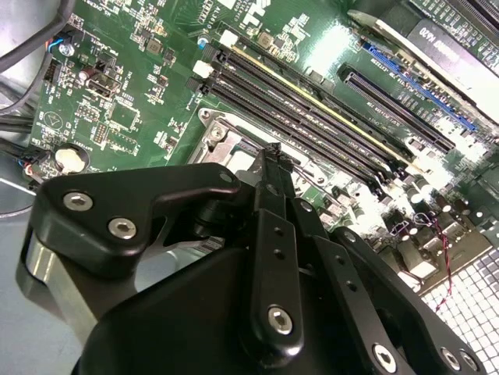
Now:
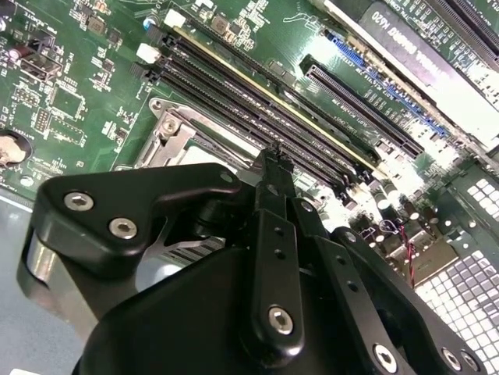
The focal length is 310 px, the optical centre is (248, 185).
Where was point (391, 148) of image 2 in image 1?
[423, 145]
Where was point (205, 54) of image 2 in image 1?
[252, 66]
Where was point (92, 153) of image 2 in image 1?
[144, 161]
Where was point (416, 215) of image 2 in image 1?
[448, 207]
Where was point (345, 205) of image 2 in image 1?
[380, 200]
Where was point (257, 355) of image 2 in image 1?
on the gripper
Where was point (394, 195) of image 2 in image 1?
[426, 189]
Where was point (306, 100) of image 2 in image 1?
[343, 104]
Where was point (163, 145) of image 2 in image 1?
[211, 151]
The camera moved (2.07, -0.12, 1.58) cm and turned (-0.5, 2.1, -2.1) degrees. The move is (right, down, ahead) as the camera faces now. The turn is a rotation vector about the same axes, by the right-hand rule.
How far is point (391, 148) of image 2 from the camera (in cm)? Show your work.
Match in image 1: (423, 145)
Lens distortion: small
Corrected for the turn = (423, 145) rotated by (0.5, -2.1, 2.1) degrees = (410, 149)
Parallax in x = 410 − 391 = 19 px
Pixels from centre = 410 − 248 = 162 px
Depth = (focal length × move right − pixels from centre × move ahead) ÷ parallax = (310 × 2.07 − 162 × 1.58) ÷ 19 = (641.7 − 255.96) ÷ 19 = 385.74 ÷ 19 = 20.3 cm
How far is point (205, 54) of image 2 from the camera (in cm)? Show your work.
Match in image 1: (252, 66)
Lens distortion: small
Corrected for the turn = (252, 66) rotated by (0.5, -2.1, 2.1) degrees = (245, 63)
Parallax in x = 245 − 205 = 40 px
Pixels from centre = 245 − 248 = -3 px
Depth = (focal length × move right − pixels from centre × move ahead) ÷ parallax = (310 × 2.07 − (-3) × 1.58) ÷ 40 = (641.7 − (-4.74)) ÷ 40 = 646.44 ÷ 40 = 16.2 cm
